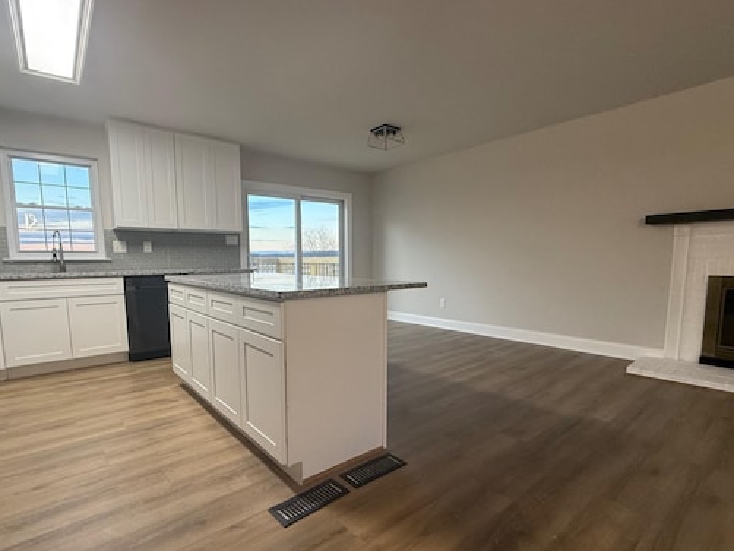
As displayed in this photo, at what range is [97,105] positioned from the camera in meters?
3.36

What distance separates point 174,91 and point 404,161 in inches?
138

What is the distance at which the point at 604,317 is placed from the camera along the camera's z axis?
4053mm

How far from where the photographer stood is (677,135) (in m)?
3.61

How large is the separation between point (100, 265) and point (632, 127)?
5.66 m

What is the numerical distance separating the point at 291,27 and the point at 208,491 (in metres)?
2.68

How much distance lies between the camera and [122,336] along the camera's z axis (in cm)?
354

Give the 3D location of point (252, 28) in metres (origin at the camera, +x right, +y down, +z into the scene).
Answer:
(-0.74, -1.54, 2.37)

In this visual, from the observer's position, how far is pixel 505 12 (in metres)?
2.35

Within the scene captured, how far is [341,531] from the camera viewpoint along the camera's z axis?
4.53ft

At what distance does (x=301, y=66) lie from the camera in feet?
9.40

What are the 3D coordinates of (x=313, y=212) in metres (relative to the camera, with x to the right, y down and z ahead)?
(-0.89, -0.99, 5.93)

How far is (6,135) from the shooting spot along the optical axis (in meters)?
3.37

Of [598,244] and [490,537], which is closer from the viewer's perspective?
[490,537]

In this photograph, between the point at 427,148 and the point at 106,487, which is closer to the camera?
the point at 106,487

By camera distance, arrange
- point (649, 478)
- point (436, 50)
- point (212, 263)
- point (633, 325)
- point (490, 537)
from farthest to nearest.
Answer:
point (212, 263) > point (633, 325) > point (436, 50) > point (649, 478) > point (490, 537)

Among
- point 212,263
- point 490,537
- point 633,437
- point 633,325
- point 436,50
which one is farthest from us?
point 212,263

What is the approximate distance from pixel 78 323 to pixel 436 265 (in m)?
4.48

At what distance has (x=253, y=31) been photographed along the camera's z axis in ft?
7.87

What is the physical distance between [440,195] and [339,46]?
3.20 m

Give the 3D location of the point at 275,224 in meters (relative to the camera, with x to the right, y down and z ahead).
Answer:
(-1.39, -0.74, 5.46)

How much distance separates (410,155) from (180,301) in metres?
3.95

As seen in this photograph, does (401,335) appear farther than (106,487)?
Yes
